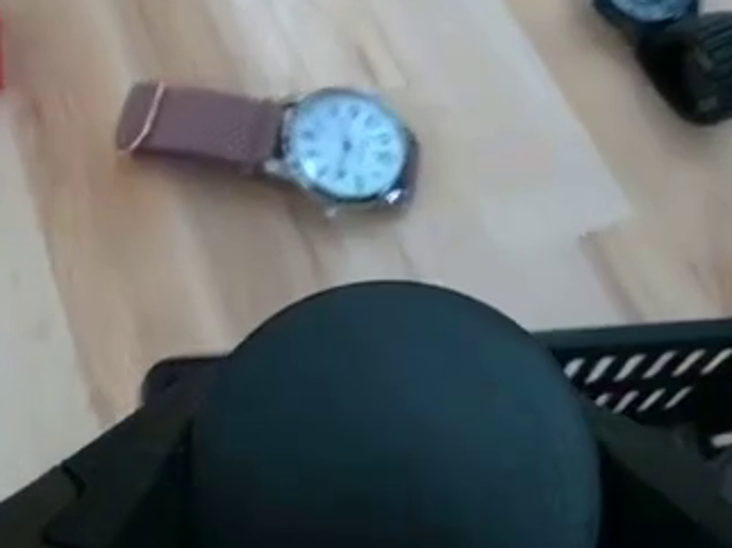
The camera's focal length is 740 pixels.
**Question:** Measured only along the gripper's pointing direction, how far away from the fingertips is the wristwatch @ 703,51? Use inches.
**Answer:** 5.2 inches

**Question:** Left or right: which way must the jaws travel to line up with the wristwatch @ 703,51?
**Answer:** Right

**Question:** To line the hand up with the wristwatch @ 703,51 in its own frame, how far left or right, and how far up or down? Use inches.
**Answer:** 4.3 inches to the right / 1.7 inches up

